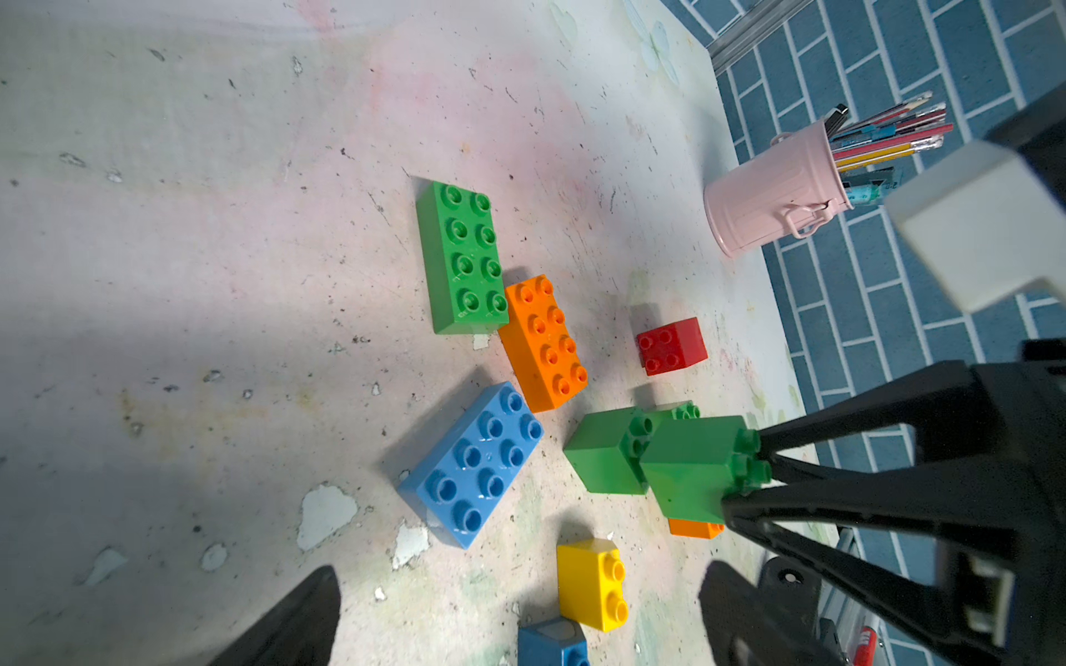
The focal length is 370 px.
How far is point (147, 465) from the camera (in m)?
0.109
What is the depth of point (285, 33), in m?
0.160
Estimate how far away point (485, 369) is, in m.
0.192
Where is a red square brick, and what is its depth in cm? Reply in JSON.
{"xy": [671, 346], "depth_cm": 27.0}
